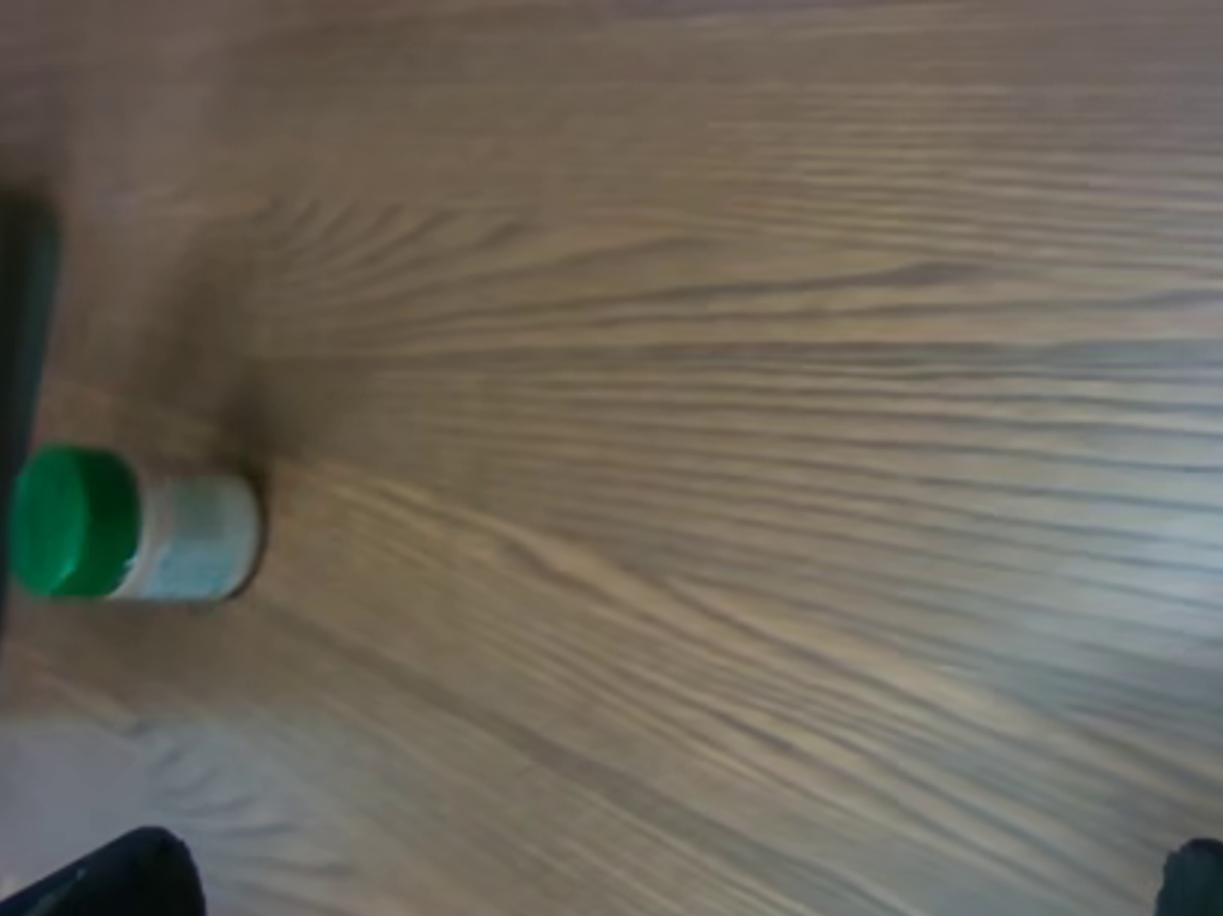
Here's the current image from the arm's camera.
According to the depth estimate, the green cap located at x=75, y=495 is 39.7 centimeters from the camera.
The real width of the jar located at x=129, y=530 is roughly 5.9 centimeters.
